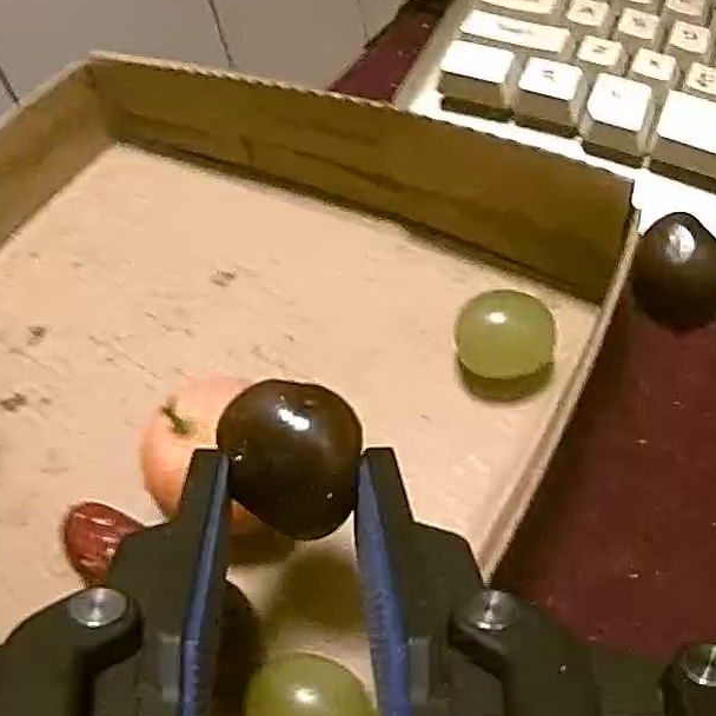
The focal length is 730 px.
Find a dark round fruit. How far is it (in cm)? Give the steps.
Location: (290, 472)
Endpoints: (277, 534), (296, 382)
Size in pixels = sqrt((296 - 277)^2 + (534 - 382)^2) = 153 px
Actual size: about 2.5 cm
Distance = focal length * actual size / size in pixels = 730 * 2.5 / 153 = 11.9 cm
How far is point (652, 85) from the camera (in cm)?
20.2
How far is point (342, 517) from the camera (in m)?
0.115
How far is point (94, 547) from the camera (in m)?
0.147
